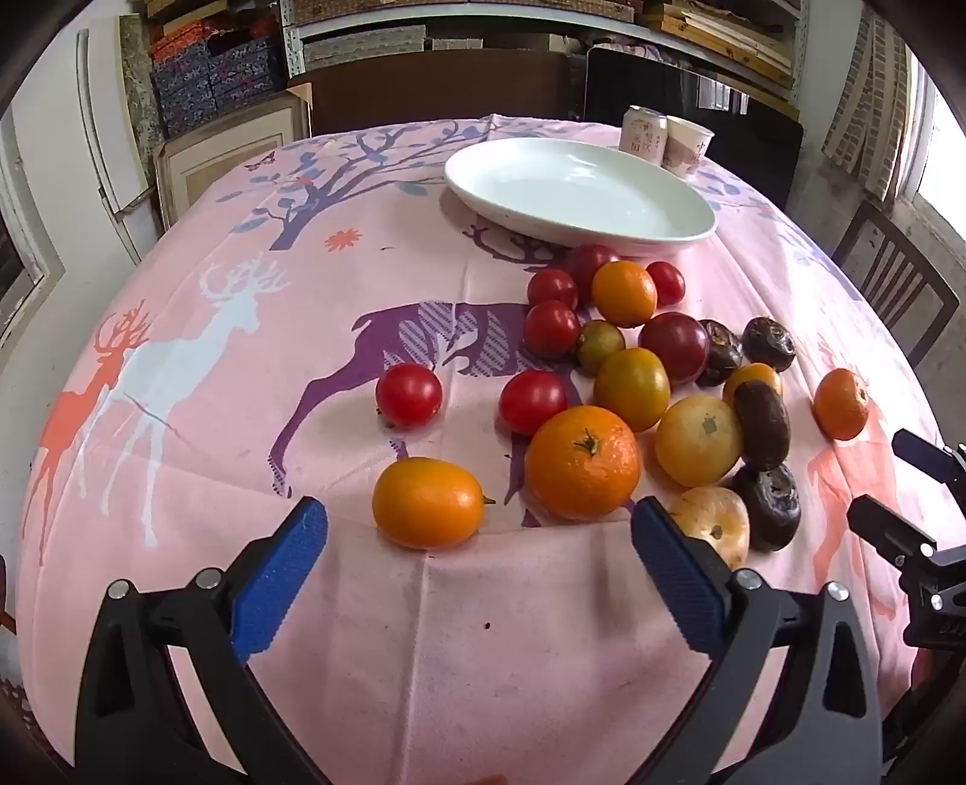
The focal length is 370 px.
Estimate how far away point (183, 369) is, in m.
0.188
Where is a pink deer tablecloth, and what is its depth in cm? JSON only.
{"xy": [241, 375], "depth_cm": 18.8}
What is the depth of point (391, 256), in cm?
25.3
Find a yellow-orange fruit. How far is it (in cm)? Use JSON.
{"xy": [427, 502], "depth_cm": 11.8}
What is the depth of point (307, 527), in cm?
9.7
